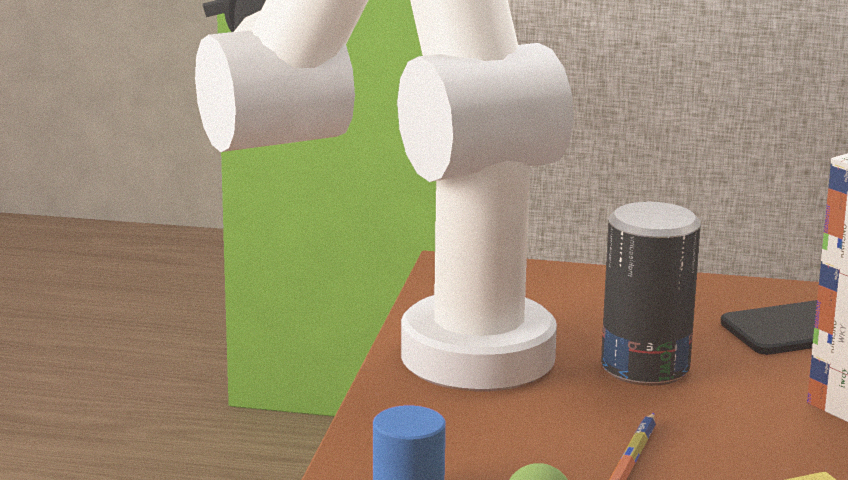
Query: Tell me the distance from the viewpoint to the can @ (650, 292). Answer in a sentence.
Result: The photo places the can @ (650, 292) at a depth of 1.26 m.
Query: How far is the point at (847, 220) from the point at (98, 137)? Answer in a sentence.
Result: The straight-line distance between the point at (847, 220) and the point at (98, 137) is 2.70 m.
Query: The point at (98, 137) is it farther from camera than the point at (812, 257)?
Result: yes
